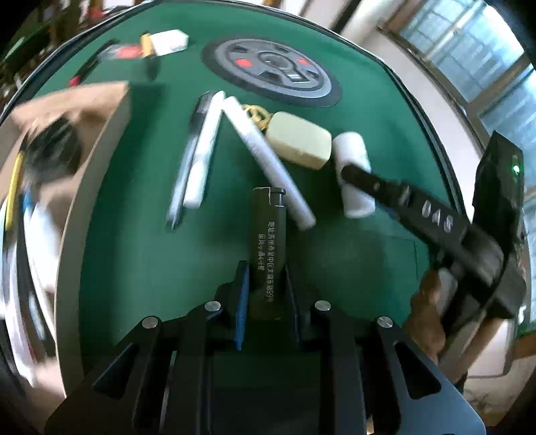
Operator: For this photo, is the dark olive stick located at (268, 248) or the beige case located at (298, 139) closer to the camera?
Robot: the dark olive stick
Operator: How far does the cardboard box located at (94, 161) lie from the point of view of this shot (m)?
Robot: 0.095m
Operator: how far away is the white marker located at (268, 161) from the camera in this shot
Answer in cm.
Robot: 16.2cm
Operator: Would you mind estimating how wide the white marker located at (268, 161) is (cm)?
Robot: 1.7cm
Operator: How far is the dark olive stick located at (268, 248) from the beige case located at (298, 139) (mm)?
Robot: 109mm
